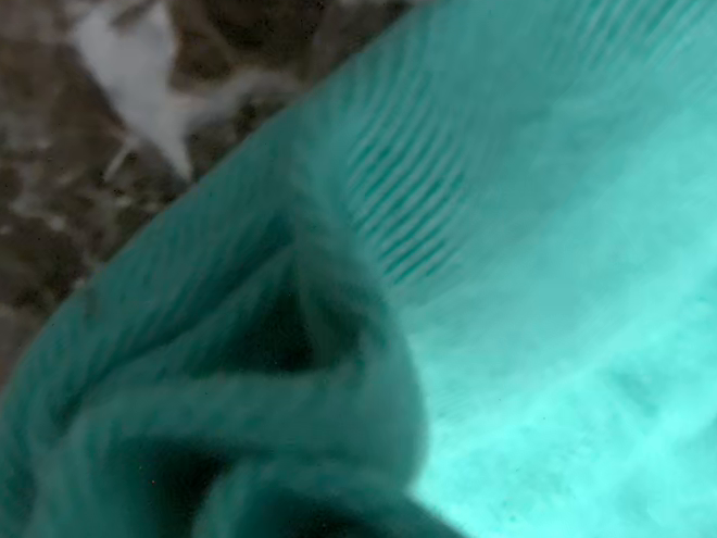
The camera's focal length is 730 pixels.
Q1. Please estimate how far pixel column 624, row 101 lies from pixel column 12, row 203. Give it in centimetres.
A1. 6.9 centimetres

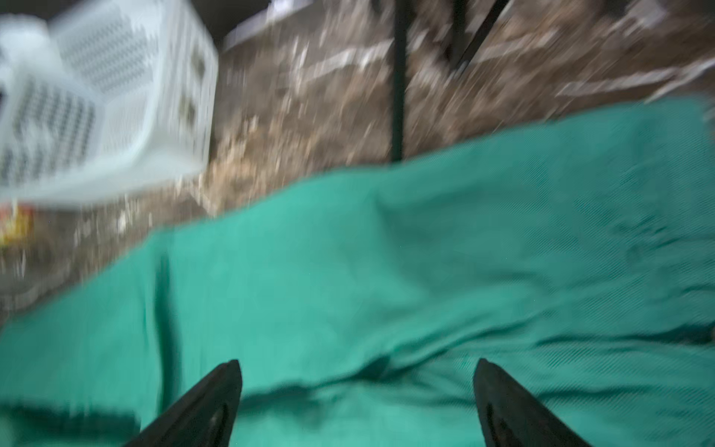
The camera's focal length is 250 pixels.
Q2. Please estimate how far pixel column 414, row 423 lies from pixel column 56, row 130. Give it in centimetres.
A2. 61.2 centimetres

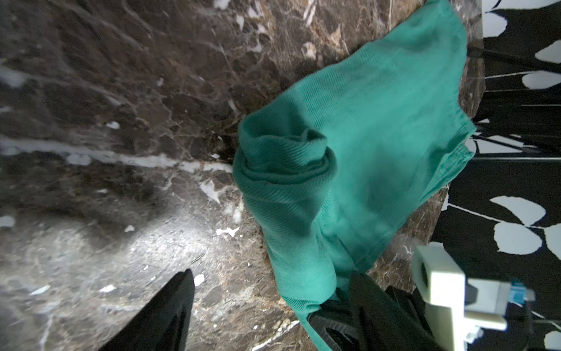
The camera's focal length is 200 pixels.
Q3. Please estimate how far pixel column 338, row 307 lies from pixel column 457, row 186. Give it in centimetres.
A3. 61.1 centimetres

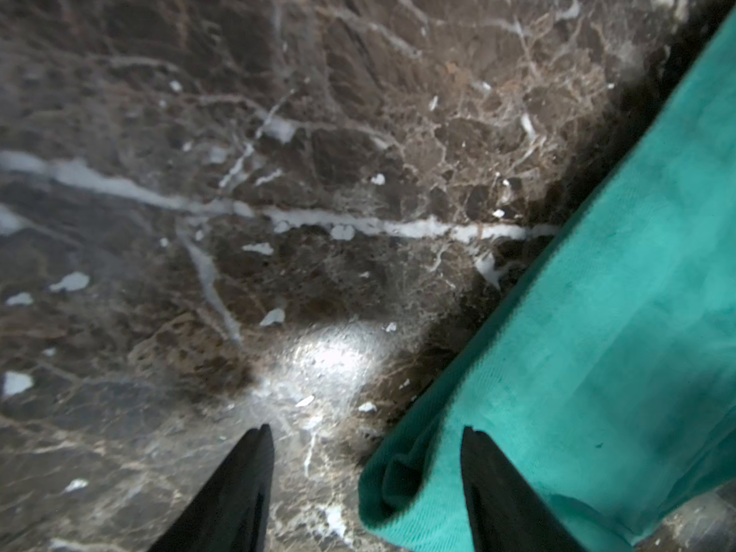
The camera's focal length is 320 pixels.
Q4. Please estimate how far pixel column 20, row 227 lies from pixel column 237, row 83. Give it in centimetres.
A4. 6.4 centimetres

